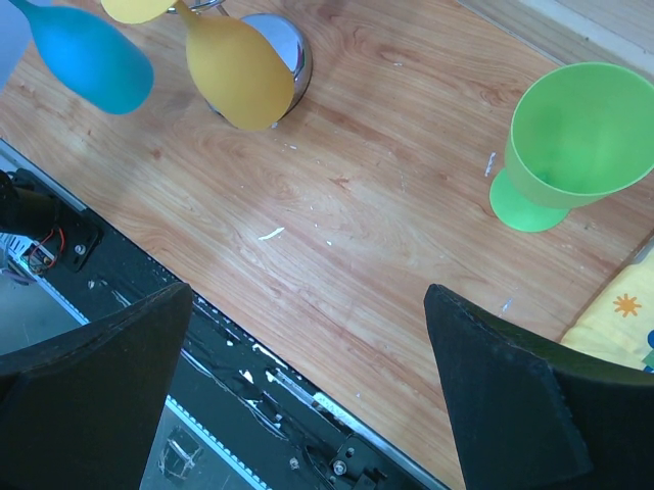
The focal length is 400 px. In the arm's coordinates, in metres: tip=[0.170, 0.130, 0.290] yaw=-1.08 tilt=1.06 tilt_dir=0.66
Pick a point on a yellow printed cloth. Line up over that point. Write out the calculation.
Yellow printed cloth: pixel (614, 331)
Going straight down, the gripper lands at: (394, 303)
Gap right in the image ≈ 0.190 m
Gap up in the image ≈ -0.024 m
Image right, in the arm's axes = (cos(yaw), sin(yaw)) = (cos(-1.08), sin(-1.08)) = (0.471, -0.882)
Image up, in the arm's axes = (-sin(yaw), cos(yaw)) = (0.882, 0.471)
Move = gap right × image right + gap up × image up = 0.190 × (0.471, -0.882) + (-0.024) × (0.882, 0.471) = (0.068, -0.179) m
Target = tip + move = (0.170, 0.130) + (0.068, -0.179) = (0.238, -0.049) m
Length of the move = √(0.068² + (-0.179)²) = 0.191 m
Lined up before the move (within 0.02 m)? 0.191 ≥ 0.02, so no
